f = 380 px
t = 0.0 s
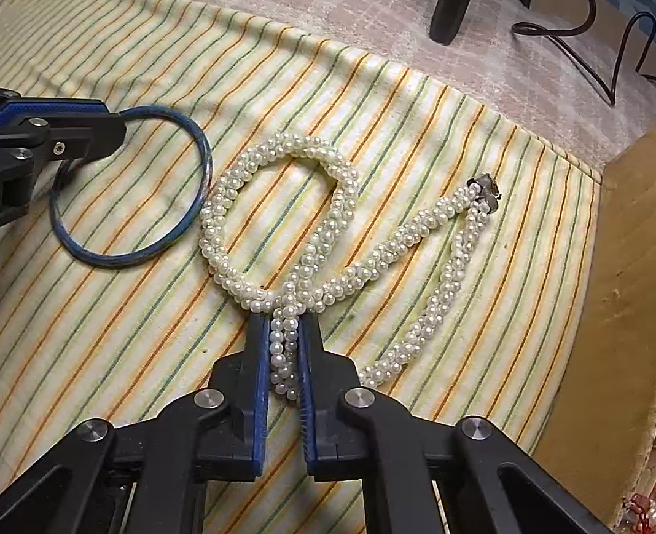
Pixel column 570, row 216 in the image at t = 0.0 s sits 14.6 centimeters from the camera.
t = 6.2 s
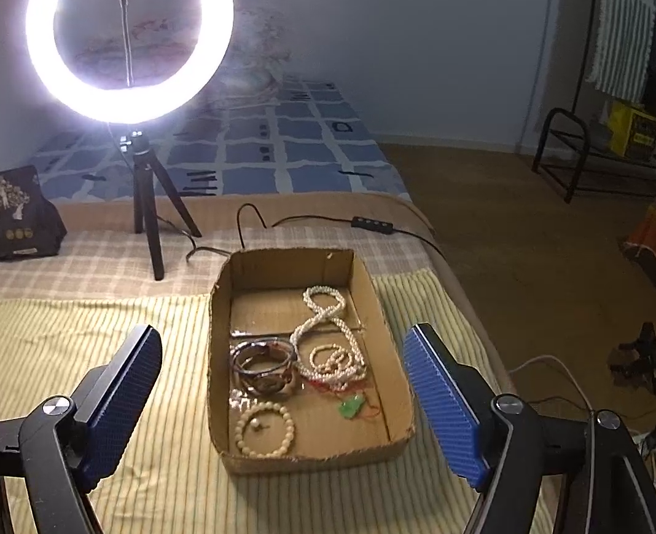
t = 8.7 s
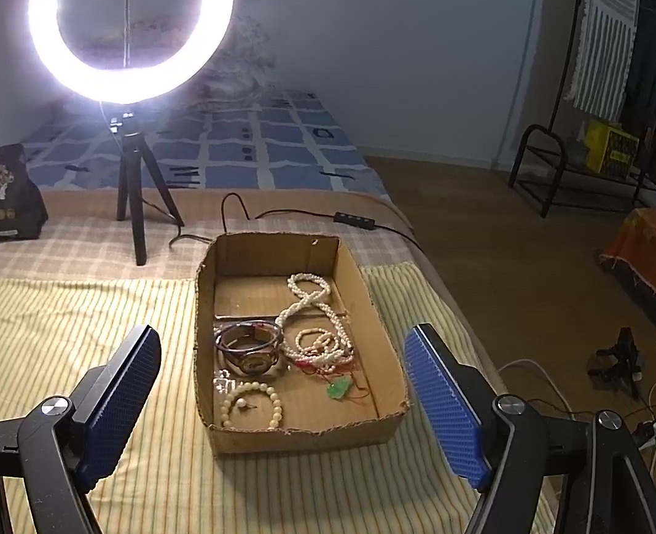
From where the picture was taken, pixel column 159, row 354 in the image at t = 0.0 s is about 11.3 centimeters away.
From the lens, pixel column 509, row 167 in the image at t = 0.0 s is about 14.7 centimeters away.
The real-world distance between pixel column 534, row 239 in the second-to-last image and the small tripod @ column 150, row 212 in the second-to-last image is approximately 130.5 centimeters.
